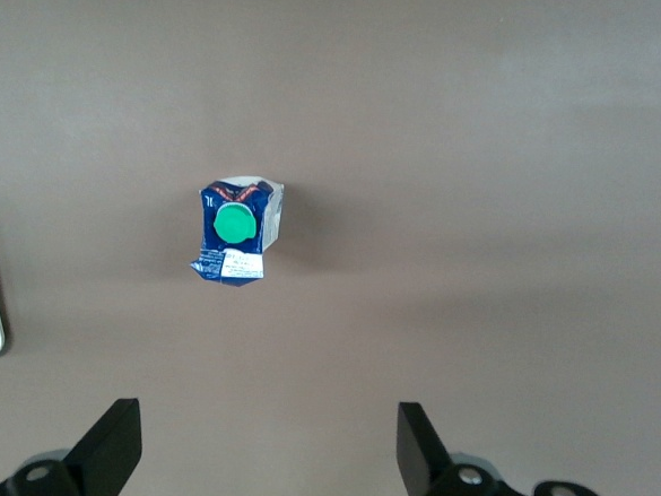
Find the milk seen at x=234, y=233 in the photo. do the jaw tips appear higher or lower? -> lower
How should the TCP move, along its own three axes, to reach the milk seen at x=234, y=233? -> left 4.3cm, up 5.3cm and forward 20.5cm
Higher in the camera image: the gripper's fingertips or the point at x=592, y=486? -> the gripper's fingertips
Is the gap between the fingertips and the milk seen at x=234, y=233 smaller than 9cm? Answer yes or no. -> no
